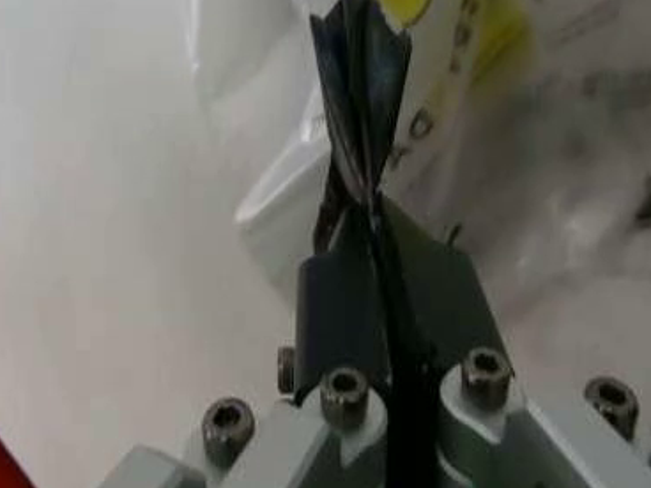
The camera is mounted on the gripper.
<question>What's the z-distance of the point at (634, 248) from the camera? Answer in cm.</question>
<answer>37.9</answer>
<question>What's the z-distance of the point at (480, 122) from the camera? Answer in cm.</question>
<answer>40.4</answer>
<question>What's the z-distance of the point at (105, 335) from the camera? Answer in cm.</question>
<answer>65.1</answer>
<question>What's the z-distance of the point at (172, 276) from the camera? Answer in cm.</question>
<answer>57.9</answer>
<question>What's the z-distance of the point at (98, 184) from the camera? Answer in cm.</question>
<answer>55.7</answer>
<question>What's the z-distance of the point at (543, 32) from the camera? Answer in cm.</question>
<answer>34.8</answer>
